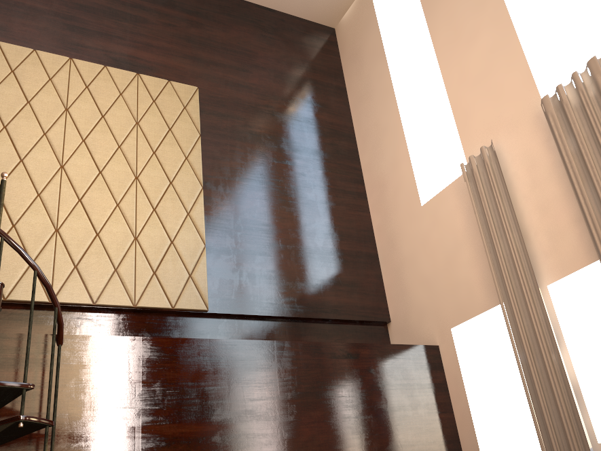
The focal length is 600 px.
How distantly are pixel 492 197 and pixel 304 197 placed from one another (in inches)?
77.3

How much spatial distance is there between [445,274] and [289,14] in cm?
388

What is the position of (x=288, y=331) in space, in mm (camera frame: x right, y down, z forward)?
(-102, 939, 5343)

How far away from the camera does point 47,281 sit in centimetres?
361

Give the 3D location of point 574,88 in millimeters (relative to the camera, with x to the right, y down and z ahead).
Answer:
(1911, -953, 4147)

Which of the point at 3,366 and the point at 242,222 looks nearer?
the point at 3,366

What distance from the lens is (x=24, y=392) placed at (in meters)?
3.25

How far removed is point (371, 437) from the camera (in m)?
4.49

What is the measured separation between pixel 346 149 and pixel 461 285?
2270 mm

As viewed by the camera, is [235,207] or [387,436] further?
[235,207]

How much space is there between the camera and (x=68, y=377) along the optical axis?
372cm

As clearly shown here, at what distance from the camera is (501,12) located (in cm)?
496

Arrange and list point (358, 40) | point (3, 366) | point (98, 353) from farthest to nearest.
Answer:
point (358, 40), point (98, 353), point (3, 366)

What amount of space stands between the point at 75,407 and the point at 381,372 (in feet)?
7.55

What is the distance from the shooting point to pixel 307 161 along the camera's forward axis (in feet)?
20.7

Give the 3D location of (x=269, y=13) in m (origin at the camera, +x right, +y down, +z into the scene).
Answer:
(-0.36, -2.52, 7.12)

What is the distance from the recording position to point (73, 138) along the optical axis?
5.12m

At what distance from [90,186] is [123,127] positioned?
70 cm

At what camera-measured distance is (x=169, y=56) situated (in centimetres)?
608

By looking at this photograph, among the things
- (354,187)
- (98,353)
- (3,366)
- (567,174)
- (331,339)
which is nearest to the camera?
(3,366)

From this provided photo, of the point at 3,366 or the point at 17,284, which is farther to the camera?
the point at 17,284

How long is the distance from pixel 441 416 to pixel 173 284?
2.41 m

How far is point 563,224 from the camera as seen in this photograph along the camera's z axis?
13.7 feet
